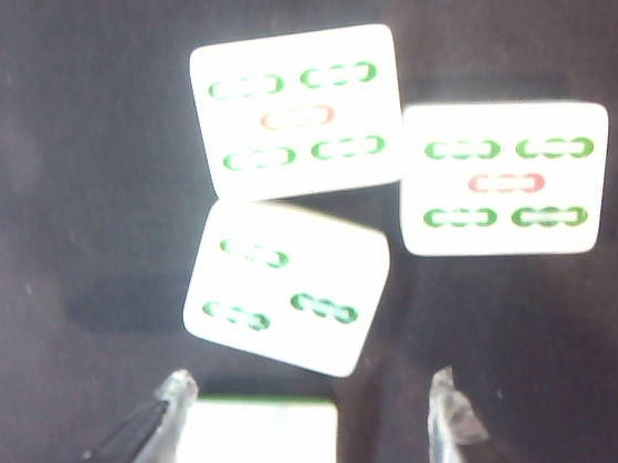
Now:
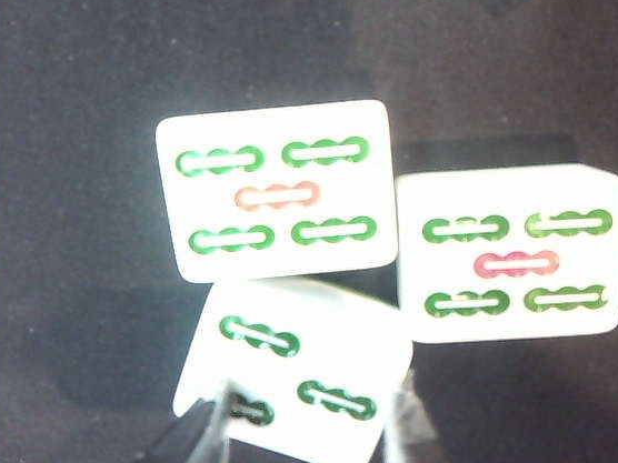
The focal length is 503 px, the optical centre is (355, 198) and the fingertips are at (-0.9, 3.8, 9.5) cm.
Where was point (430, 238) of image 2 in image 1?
[431, 157]
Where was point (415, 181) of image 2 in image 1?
[421, 108]
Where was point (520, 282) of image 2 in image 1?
[509, 201]
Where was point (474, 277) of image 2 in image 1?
[468, 194]
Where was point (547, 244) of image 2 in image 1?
[534, 167]
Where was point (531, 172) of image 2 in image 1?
[525, 103]
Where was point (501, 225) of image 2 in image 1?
[494, 148]
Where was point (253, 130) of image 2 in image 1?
[276, 56]
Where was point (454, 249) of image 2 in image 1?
[451, 167]
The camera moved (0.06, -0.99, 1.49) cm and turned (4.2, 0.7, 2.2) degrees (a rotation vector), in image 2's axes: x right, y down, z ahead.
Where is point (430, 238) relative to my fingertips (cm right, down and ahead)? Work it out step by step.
In image 1: (431, 157)
Lens distortion: small
With the camera's turn undone = (431, 157) rotated by (-4.2, -0.7, -2.2) degrees = (424, 191)
Parallax in y = 191 − 238 = -47 px
Pixels from centre = 191 − 198 = -7 px
Depth = (focal length × move down − pixels from centre × move ahead) / parallax = (503 × (-0.99) − (-7) × 1.49) / (-47) = (-497.97 − (-10.43)) / (-47) = -487.54 / (-47) = 10.4 cm
Right of the camera = (x − centre x) × depth / focal length = (430 − 355) × 10.4 / 503 = 1.6 cm
Down from the camera = (y − centre y) × depth / focal length = (238 − 198) × 10.4 / 503 = 0.8 cm
Offset = (right, down, depth) − fingertips = (1.6, 0.8, 10.4) − (-0.9, 3.8, 9.5) = (2.5, -3.0, 0.9) cm
Would closing now pinch that exact spot? no
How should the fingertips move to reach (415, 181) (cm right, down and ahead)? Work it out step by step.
In image 1: (421, 108)
Lens distortion: small
With the camera's turn undone = (421, 108) rotated by (-4.2, -0.7, -2.2) degrees = (411, 143)
Parallax in y = 143 − 181 = -38 px
Pixels from centre = 143 − 198 = -55 px
Depth = (focal length × move down − pixels from centre × move ahead) / parallax = (503 × (-0.99) − (-55) × 1.49) / (-38) = (-497.97 − (-81.95)) / (-38) = -416.02 / (-38) = 10.9 cm
Right of the camera = (x − centre x) × depth / focal length = (415 − 355) × 10.9 / 503 = 1.3 cm
Down from the camera = (y − centre y) × depth / focal length = (181 − 198) × 10.9 / 503 = -0.4 cm
Offset = (right, down, depth) − fingertips = (1.3, -0.4, 10.9) − (-0.9, 3.8, 9.5) = (2.2, -4.2, 1.4) cm
Would closing now pinch that exact spot? no
